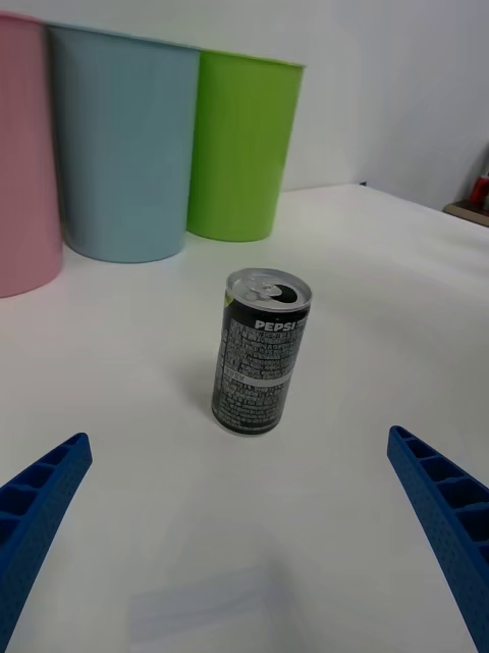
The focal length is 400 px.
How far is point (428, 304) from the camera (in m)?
0.48
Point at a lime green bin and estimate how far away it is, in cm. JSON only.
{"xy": [243, 123], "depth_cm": 48.5}
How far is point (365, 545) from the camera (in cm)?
21.9
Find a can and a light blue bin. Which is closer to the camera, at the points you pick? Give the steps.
Can: at (264, 324), depth ≈ 22.6 cm
Light blue bin: at (124, 128), depth ≈ 39.3 cm
Comparison: 22.6 < 39.3
Closer to the camera: can
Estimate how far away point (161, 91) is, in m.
0.39
